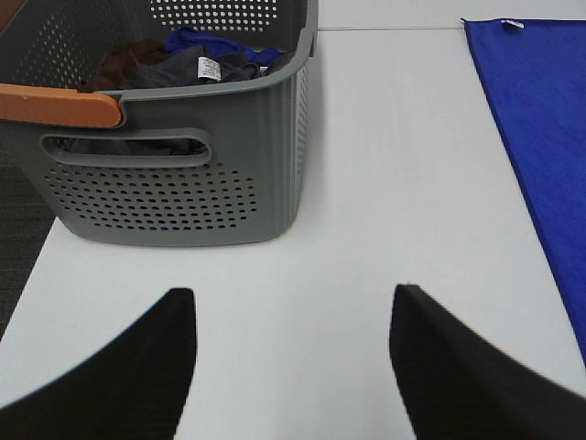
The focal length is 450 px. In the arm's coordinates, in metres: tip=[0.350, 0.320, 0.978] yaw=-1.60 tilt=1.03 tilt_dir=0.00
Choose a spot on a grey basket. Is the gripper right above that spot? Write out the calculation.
Grey basket: pixel (184, 165)
Going straight down, the gripper lands: below the picture
Error right in the picture ≈ -0.082 m
Error up in the picture ≈ 0.174 m
Picture right, in the arm's axes = (cos(yaw), sin(yaw)) = (cos(-1.60), sin(-1.60)) = (-0.029, -1.000)
Picture up, in the arm's axes = (-sin(yaw), cos(yaw)) = (1.000, -0.029)
Move = error right × picture right + error up × picture up = -0.082 × (-0.029, -1.000) + 0.174 × (1.000, -0.029) = (0.176, 0.077) m
Target = tip + move = (0.350, 0.320) + (0.176, 0.077) = (0.526, 0.397) m
Distance to move = √(0.176² + 0.077²) = 0.192 m
Lined up (within 0.02 m)? 0.192 ≥ 0.02, so no
